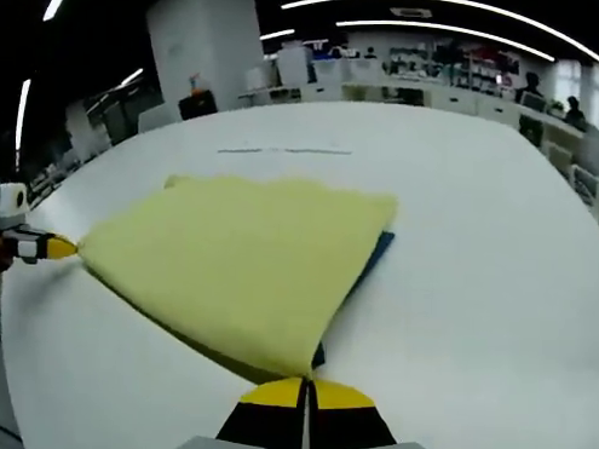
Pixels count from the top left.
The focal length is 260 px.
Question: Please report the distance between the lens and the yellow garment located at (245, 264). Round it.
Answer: 19 cm

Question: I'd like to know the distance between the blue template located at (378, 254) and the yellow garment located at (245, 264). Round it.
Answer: 11 cm

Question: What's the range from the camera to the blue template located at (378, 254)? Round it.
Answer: 20 cm

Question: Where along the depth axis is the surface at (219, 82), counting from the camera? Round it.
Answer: 247 cm

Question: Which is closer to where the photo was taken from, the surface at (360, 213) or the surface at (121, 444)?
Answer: the surface at (121, 444)

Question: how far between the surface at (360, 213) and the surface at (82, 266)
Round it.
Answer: 36 cm

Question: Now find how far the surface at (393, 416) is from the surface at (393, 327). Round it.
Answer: 6 cm

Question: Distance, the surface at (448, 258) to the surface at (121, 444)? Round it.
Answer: 28 cm

